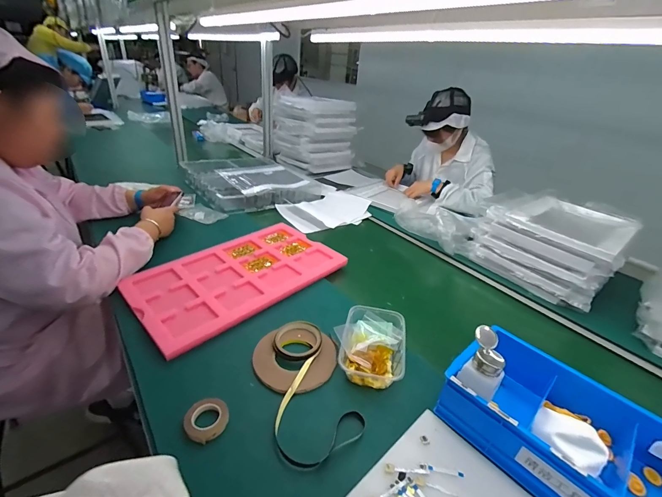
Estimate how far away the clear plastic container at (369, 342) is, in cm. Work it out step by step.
Endpoints: (369, 306), (369, 387)
True span: about 15.6 cm
Apparent span = 387 - 306 = 81 px
Focal length: about 320 px
Depth = focal length * true span / apparent span = 320 * 15.6 / 81 = 61.6 cm
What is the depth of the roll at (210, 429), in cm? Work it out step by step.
Endpoints: (182, 420), (228, 420)
True span: about 7.1 cm
Apparent span = 228 - 182 = 46 px
Depth = focal length * true span / apparent span = 320 * 7.1 / 46 = 49.4 cm
